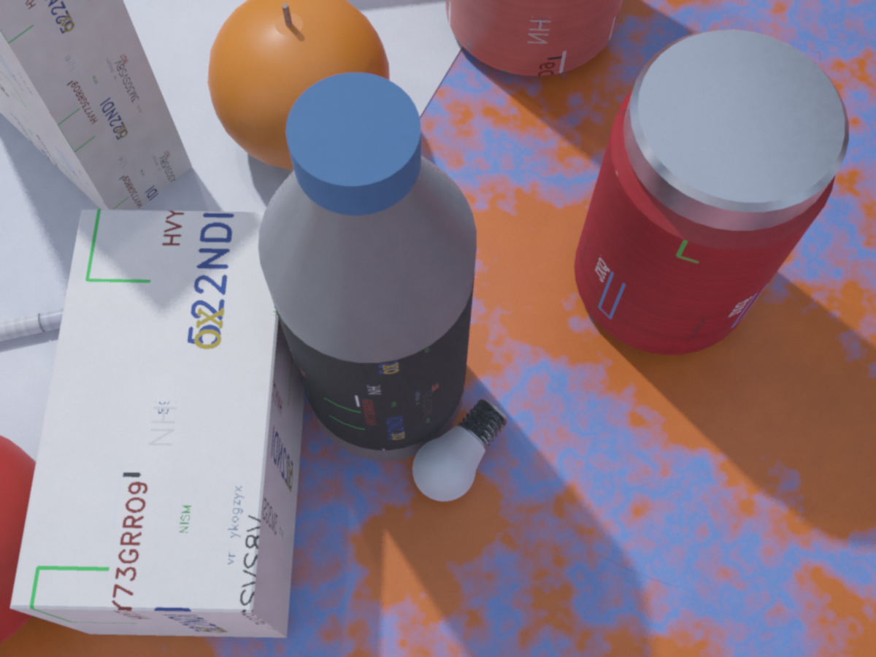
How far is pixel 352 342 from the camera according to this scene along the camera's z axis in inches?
10.23

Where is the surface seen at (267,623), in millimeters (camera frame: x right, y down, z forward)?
(-52, 90, 302)

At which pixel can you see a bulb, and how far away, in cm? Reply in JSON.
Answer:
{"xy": [457, 453], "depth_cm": 34.7}

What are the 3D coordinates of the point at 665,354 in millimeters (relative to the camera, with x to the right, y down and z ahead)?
(87, 10, 378)

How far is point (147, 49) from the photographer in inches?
17.27

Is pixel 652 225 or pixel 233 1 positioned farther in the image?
pixel 233 1

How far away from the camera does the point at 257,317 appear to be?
1.021 feet

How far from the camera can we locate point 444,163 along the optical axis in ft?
1.371

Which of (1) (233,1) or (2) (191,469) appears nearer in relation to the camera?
(2) (191,469)

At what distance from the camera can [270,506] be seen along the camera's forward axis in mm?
304

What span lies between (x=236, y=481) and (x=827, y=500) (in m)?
0.215

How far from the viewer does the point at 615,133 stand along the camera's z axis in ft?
1.026

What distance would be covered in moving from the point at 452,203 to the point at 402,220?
2.5 centimetres

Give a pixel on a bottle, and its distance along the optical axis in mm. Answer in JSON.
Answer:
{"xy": [371, 269], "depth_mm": 242}

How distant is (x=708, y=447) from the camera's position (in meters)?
0.370

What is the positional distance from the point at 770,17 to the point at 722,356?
16.9cm

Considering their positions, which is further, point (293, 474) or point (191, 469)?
point (293, 474)

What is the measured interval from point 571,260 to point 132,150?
0.578 ft

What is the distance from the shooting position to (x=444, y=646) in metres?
0.343
